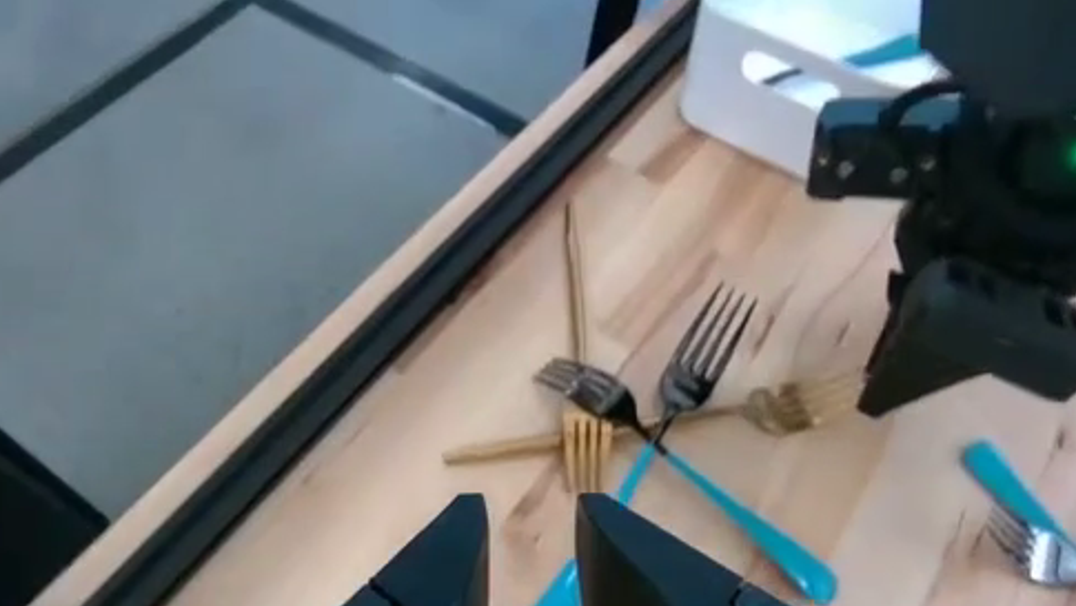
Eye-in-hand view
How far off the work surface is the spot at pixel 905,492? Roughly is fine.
0 inches.
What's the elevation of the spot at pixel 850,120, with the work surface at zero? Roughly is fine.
5 inches.
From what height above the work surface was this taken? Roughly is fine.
13 inches.
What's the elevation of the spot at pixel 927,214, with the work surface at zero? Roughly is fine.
5 inches.
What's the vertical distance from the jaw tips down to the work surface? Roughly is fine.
8 inches.
